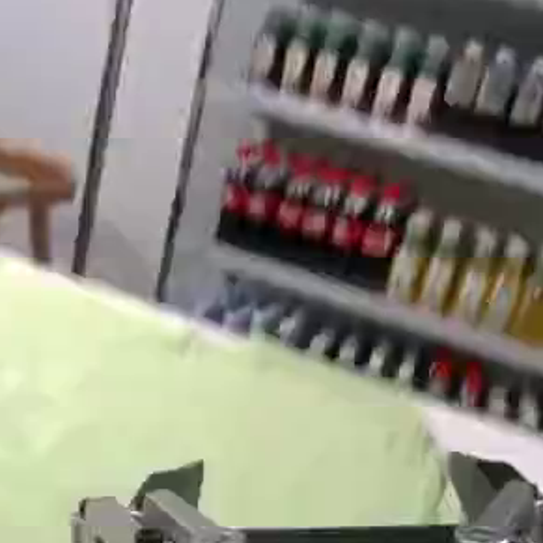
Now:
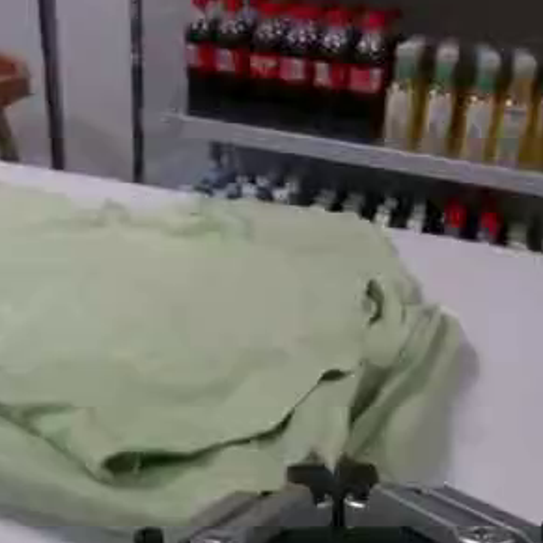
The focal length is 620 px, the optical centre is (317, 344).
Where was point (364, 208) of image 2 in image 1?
[361, 349]
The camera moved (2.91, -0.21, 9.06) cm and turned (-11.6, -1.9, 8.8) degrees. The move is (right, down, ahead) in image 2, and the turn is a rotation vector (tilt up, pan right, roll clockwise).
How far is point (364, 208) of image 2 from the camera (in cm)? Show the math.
Same point in image 1: (361, 349)
Lens distortion: small
With the camera's turn undone = (361, 349) rotated by (11.6, 1.9, -8.8) degrees = (373, 214)
Disparity in x = 373 - 364 = 9 px, too small to triangulate
Estimated depth ~ 139.8 cm
